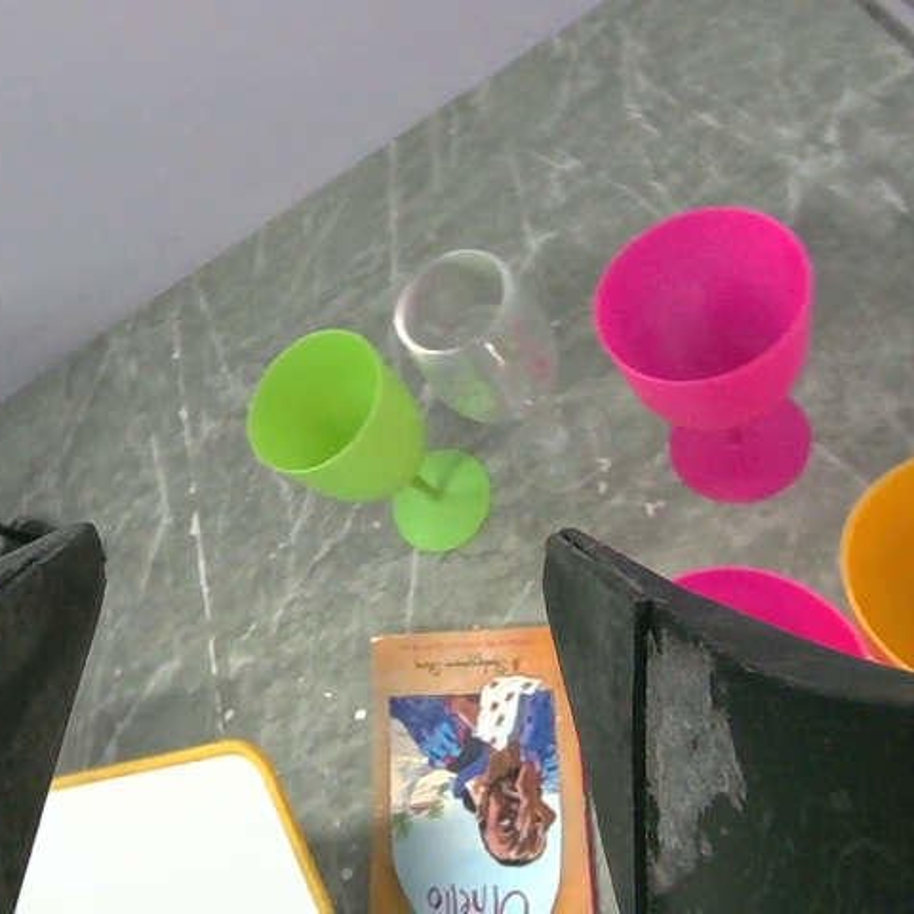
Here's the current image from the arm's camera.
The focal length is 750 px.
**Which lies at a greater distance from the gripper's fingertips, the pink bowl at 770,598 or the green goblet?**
green goblet

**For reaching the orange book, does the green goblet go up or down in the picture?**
down

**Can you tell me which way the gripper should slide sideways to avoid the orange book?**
left

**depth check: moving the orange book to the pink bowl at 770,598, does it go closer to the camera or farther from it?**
closer

